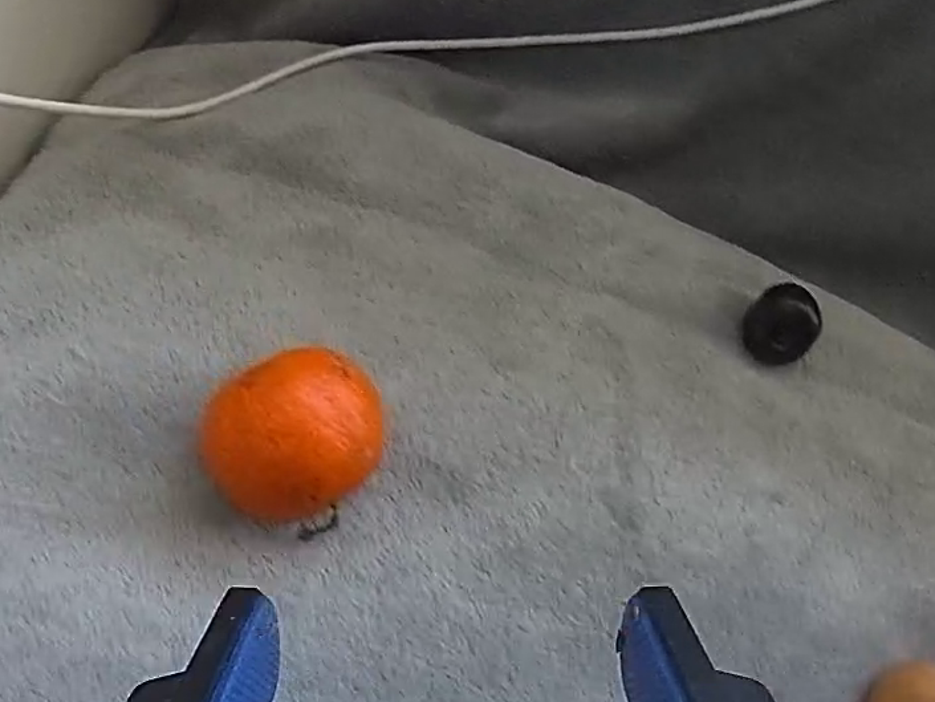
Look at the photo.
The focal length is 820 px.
the tangerine @ (293, 431)_width - 4 centimeters
